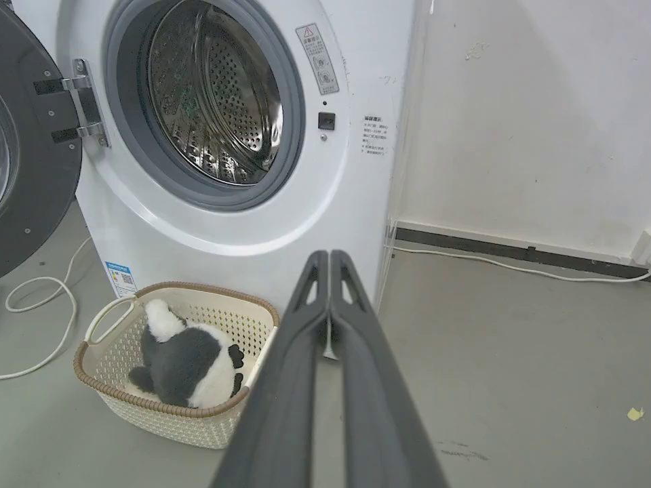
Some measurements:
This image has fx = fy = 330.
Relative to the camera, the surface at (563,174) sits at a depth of 84.7 centimeters.
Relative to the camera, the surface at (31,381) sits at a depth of 62.5 centimeters.
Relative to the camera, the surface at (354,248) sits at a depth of 50.1 centimeters.
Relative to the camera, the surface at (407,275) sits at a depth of 94.0 centimeters.
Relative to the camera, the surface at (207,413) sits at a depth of 43.8 centimeters.
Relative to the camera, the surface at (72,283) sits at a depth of 87.7 centimeters.
